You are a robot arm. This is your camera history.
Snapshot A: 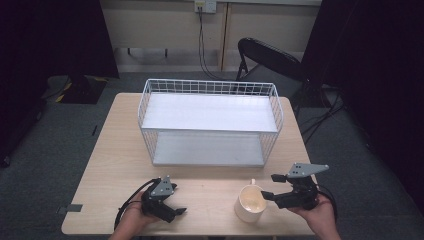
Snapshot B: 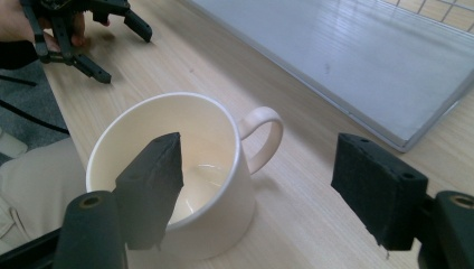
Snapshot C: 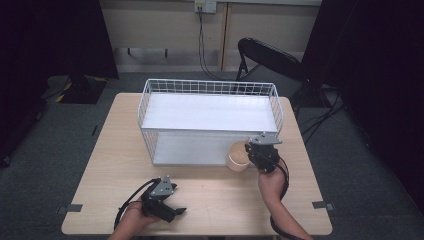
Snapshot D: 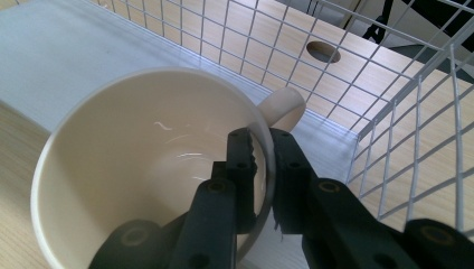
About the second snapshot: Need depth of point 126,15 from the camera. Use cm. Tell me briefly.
It's roughly 31.5 centimetres from the lens.
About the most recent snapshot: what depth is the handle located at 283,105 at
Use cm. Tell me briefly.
Depth: 13.2 centimetres.
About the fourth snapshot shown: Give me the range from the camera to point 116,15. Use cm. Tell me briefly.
29.2 centimetres.
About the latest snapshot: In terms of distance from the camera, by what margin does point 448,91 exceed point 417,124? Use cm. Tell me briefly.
18.7 centimetres behind.
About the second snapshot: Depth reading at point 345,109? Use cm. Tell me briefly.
22.4 centimetres from the camera.
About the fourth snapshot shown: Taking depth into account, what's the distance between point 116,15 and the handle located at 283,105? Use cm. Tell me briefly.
Close to 26.6 centimetres.
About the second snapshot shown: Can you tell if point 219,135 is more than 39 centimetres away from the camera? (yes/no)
No
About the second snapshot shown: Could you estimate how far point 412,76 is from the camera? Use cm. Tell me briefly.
Roughly 22.4 centimetres.
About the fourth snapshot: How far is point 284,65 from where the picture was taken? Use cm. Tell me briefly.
That's 30.6 centimetres.
